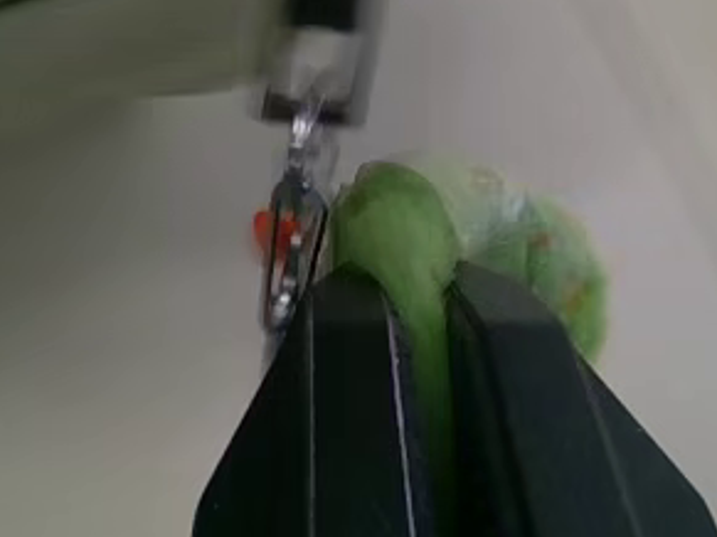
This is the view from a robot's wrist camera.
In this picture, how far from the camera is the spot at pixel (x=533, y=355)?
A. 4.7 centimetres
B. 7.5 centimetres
B
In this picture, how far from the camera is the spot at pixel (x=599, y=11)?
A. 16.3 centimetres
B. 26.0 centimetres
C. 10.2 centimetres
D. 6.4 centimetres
B
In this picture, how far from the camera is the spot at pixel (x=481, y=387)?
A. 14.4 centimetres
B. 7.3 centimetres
B
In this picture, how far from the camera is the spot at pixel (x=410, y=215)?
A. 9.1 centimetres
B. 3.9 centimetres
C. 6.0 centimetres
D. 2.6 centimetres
A
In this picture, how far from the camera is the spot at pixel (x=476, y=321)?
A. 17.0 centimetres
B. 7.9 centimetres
B
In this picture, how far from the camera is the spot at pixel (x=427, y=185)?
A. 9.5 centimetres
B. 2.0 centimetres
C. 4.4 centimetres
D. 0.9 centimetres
A
